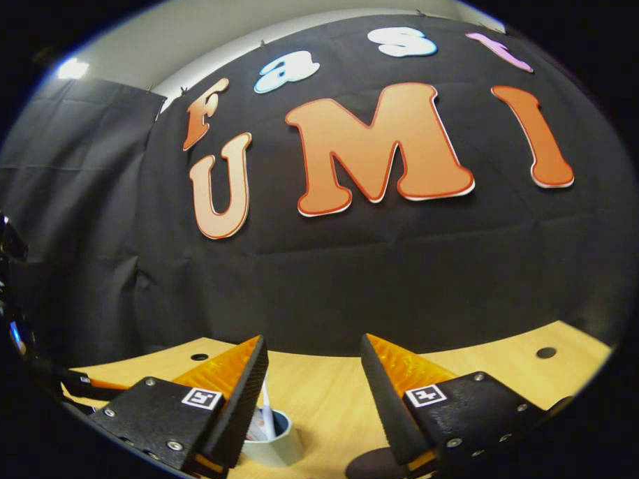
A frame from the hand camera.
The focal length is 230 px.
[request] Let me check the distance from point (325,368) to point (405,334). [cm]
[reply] 19.2
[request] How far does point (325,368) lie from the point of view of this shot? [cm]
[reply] 42.0
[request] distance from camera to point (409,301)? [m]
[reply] 0.393
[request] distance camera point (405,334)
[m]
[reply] 0.398
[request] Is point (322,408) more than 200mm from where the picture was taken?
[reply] Yes
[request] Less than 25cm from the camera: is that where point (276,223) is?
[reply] No
